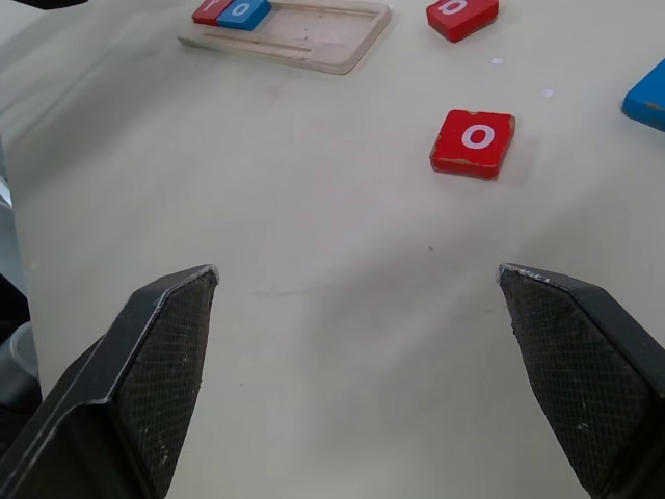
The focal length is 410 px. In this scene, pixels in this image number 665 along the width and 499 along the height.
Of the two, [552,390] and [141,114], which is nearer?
[552,390]

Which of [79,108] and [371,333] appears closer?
[371,333]

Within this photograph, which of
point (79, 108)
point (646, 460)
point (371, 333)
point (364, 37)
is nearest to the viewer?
point (646, 460)

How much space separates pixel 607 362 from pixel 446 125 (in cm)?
14.7

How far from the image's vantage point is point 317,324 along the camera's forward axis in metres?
0.171

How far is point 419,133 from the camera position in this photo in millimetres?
202

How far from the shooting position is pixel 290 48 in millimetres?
272

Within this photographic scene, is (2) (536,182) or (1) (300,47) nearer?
(2) (536,182)

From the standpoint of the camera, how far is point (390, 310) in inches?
6.42

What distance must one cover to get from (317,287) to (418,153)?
0.265ft

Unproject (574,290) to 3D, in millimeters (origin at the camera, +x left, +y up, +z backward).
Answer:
(-45, -8, -74)

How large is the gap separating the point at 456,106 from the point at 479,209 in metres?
0.062

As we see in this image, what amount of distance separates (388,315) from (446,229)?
45 mm

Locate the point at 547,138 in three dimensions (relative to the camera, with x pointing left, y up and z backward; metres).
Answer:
(-0.095, 0.048, -0.177)

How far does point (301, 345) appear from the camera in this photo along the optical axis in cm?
16.8

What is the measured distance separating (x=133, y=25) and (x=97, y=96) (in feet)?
0.300

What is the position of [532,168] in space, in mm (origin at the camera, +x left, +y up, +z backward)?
(-87, 34, -172)

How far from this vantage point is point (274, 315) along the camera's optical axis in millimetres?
179

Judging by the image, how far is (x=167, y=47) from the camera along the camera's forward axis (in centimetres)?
33.6

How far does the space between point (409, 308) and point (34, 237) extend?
0.254 m

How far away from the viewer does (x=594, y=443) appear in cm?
6.7

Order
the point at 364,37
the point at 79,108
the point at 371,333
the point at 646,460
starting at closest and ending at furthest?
the point at 646,460 < the point at 371,333 < the point at 364,37 < the point at 79,108

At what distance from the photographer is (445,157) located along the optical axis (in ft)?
0.597
